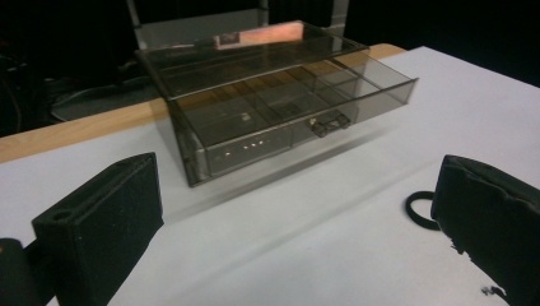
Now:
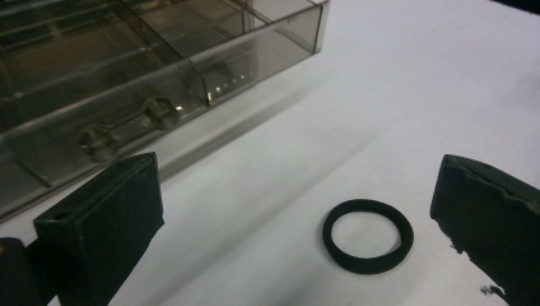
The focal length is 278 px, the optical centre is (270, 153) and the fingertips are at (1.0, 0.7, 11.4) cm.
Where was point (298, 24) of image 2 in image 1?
[399, 90]
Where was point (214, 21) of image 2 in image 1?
[335, 84]
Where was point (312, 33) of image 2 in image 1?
[405, 94]
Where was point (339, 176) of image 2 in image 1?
[412, 179]
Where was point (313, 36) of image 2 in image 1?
[406, 96]
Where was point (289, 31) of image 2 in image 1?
[392, 93]
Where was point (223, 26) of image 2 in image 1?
[341, 87]
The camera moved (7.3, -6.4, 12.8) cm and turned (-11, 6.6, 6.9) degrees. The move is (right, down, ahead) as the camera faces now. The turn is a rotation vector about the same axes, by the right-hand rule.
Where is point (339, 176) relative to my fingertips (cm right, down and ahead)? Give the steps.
Same point in image 1: (412, 179)
Lens distortion: small
Corrected for the turn = (412, 179) rotated by (11, -6.6, -6.9) degrees = (373, 111)
Parallax in y = 111 - 176 = -65 px
Pixels from centre = 111 - 153 = -42 px
Depth = (focal length * move down - pixels from centre * move ahead) / parallax = (278 * (-6.4) - (-42) * 12.8) / (-65) = (-1779.2 - (-537.6)) / (-65) = -1241.6 / (-65) = 19.1 cm
Right of the camera = (x - centre x) * depth / focal length = (339 - 270) * 19.1 / 278 = 4.7 cm
Down from the camera = (y - centre y) * depth / focal length = (176 - 153) * 19.1 / 278 = 1.6 cm
From the fingertips = (right, down, depth) - fingertips = (4.7, 1.6, 19.1) - (1.0, 0.7, 11.4) = (3.7, 0.9, 7.7) cm
Between the fingers? no
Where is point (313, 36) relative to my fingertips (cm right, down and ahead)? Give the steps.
Same point in image 1: (406, 96)
Lens distortion: small
Corrected for the turn = (406, 96) rotated by (11, -6.6, -6.9) degrees = (365, 27)
Parallax in x = 365 - 313 = 52 px
Pixels from centre = 365 - 270 = 95 px
Depth = (focal length * move right - pixels from centre * move ahead) / parallax = (278 * 7.3 - 95 * 12.8) / 52 = (2029.4 - 1216) / 52 = 813.4 / 52 = 15.6 cm
Right of the camera = (x - centre x) * depth / focal length = (313 - 270) * 15.6 / 278 = 2.4 cm
Down from the camera = (y - centre y) * depth / focal length = (36 - 153) * 15.6 / 278 = -6.6 cm
From the fingertips = (right, down, depth) - fingertips = (2.4, -6.6, 15.6) - (1.0, 0.7, 11.4) = (1.4, -7.3, 4.2) cm
Between the fingers? no
